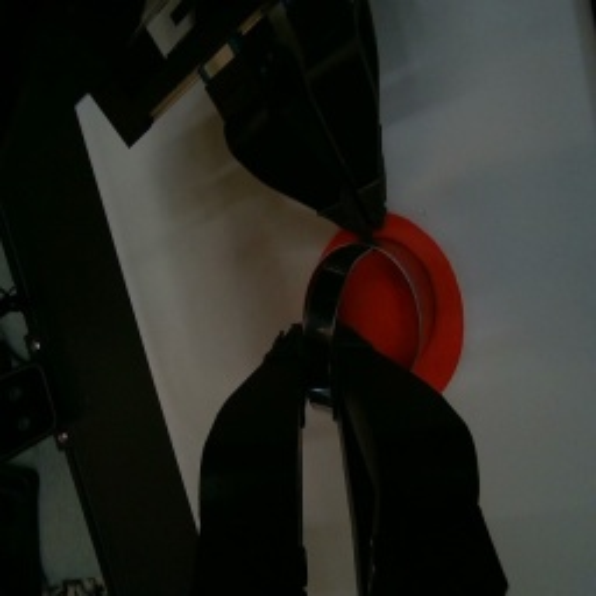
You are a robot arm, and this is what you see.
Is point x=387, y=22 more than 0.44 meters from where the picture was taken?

No.

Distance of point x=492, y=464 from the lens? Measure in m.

0.201 meters.

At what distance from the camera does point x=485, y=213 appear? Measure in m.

0.182 meters.

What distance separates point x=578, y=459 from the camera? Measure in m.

0.188 meters.

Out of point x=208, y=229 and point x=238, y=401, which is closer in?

Point x=238, y=401.

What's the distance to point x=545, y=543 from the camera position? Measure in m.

0.199 meters.

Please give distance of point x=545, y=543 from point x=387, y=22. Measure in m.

0.225 meters.

